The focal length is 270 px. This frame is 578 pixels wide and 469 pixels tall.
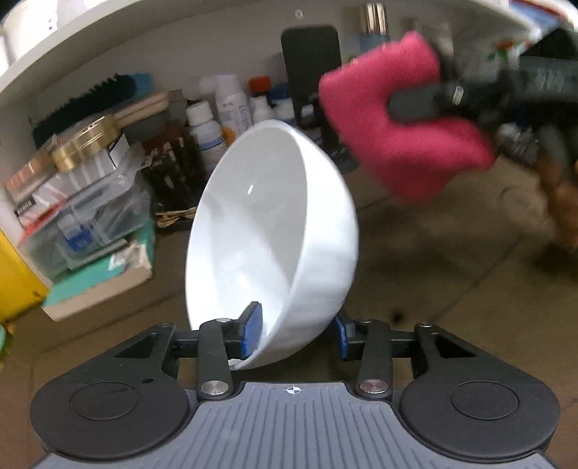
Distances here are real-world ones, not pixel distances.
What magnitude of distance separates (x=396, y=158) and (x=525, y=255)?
0.16 metres

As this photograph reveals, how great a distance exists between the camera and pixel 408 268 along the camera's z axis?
0.600 ft

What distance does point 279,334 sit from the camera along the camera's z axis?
89 millimetres

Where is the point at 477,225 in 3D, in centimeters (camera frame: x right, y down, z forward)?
(16.5, -1.6, 20.2)

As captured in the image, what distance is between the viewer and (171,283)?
0.21m

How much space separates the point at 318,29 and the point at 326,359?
0.958 feet

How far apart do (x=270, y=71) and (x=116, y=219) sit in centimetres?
29.0

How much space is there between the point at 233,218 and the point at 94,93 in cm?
26.9

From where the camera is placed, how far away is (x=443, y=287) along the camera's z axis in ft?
0.54

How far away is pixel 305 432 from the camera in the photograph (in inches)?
1.72

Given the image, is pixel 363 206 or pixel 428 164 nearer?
pixel 428 164

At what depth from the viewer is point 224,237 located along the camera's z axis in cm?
16.4

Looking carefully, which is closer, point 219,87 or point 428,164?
point 428,164

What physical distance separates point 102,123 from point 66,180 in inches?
2.49

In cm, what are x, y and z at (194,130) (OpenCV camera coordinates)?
(-12.2, -13.6, 29.1)

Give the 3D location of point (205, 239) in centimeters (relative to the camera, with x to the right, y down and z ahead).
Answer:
(-5.7, -0.2, 16.7)

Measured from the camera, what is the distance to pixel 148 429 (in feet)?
0.13

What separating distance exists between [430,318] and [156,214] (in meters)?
0.27

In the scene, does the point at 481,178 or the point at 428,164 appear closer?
the point at 428,164

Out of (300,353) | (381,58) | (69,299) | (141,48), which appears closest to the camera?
(381,58)

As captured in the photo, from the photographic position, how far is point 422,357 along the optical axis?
2.76 inches

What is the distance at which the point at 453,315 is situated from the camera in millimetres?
149

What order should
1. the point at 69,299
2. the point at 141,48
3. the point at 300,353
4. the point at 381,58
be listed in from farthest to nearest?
the point at 141,48 > the point at 69,299 > the point at 300,353 > the point at 381,58
